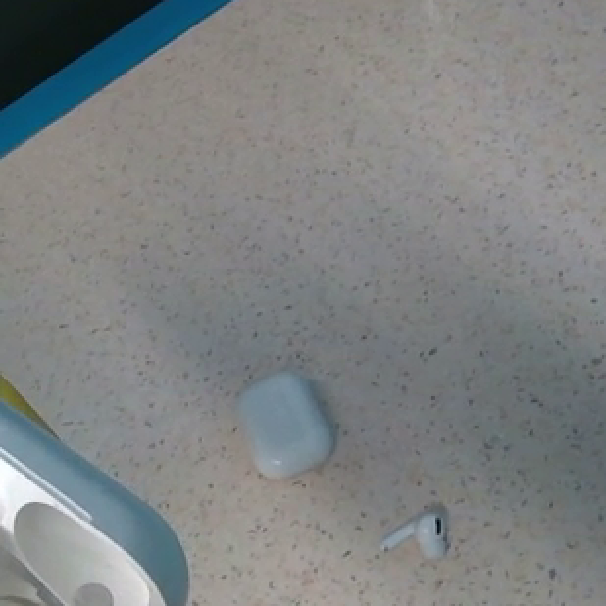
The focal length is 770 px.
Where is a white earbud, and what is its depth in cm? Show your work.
Location: (428, 528)
Opposite edges: (393, 533), (448, 533)
Apparent size = 448 − 393 = 55 px
Actual size ≈ 2.7 cm
Distance from the camera = focal length × actual size ÷ apparent size = 770 × 2.7 ÷ 55 = 37.8 cm
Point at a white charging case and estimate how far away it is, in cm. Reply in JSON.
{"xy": [61, 540], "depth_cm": 10.9}
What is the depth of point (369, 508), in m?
0.396
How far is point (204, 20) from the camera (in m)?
0.670
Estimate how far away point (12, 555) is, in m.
0.117
